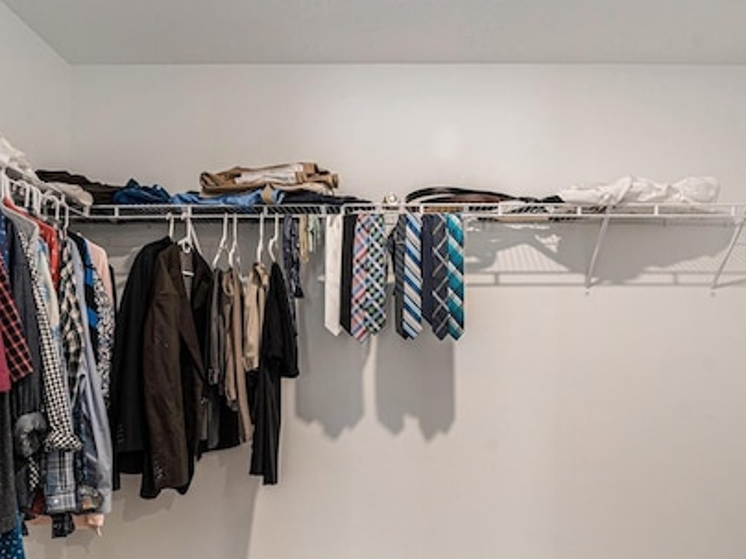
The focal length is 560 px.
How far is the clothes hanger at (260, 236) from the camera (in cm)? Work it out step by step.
Edge pixels: (263, 213), (258, 265)
Actual size ≈ 22.9 cm
Size in the image = √((263 - 258)² + (265 - 213)²) = 52 px
Distance = focal length · actual size / size in the image = 560 · 22.9 / 52 = 246.6 cm
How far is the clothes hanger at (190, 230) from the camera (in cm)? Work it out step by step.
Edge pixels: (189, 211), (200, 254)
Actual size ≈ 18.2 cm
Size in the image = √((200 - 189)² + (254 - 211)²) = 44 px
Distance = focal length · actual size / size in the image = 560 · 18.2 / 44 = 231.6 cm
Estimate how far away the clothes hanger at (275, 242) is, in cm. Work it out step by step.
Edge pixels: (275, 214), (274, 261)
Actual size ≈ 20.4 cm
Size in the image = √((275 - 274)² + (261 - 214)²) = 47 px
Distance = focal length · actual size / size in the image = 560 · 20.4 / 47 = 243.1 cm
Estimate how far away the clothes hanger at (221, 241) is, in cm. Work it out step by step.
Edge pixels: (228, 215), (215, 268)
Actual size ≈ 23.5 cm
Size in the image = √((228 - 215)² + (268 - 215)²) = 55 px
Distance = focal length · actual size / size in the image = 560 · 23.5 / 55 = 239.3 cm
